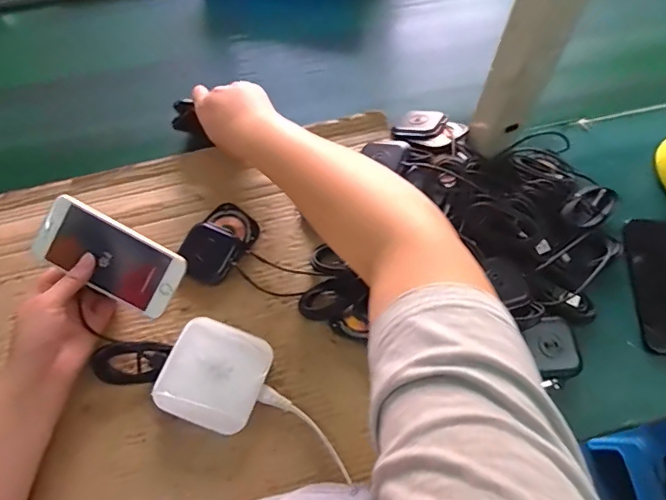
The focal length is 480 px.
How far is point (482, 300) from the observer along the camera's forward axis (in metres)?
0.273

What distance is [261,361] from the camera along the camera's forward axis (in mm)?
448

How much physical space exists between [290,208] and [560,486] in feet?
1.326

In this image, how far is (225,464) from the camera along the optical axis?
429 mm

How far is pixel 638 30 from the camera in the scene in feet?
2.271

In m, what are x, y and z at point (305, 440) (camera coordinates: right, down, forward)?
(-0.025, 0.174, 0.437)

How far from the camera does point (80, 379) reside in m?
0.453

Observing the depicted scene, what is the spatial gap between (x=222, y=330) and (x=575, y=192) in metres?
0.391

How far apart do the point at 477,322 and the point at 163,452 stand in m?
0.330

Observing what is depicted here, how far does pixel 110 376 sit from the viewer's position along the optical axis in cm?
45.2

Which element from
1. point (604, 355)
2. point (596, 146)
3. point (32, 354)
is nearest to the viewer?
point (32, 354)

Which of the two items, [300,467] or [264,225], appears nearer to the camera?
[300,467]

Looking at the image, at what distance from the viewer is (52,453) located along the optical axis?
434mm

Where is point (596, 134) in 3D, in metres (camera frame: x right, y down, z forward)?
(0.321, -0.141, 0.581)

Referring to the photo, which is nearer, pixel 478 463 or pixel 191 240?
pixel 478 463

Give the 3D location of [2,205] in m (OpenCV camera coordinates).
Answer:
(-0.379, -0.051, 0.549)

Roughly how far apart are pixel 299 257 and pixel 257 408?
15.9 centimetres

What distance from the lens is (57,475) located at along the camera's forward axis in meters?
0.427

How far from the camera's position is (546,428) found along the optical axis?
210 mm

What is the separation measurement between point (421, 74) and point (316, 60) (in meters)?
0.146

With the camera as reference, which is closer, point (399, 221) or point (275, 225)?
point (399, 221)

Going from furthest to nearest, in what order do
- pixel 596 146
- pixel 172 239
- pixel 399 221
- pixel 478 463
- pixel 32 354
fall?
pixel 596 146
pixel 172 239
pixel 32 354
pixel 399 221
pixel 478 463

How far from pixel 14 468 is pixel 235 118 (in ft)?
1.209
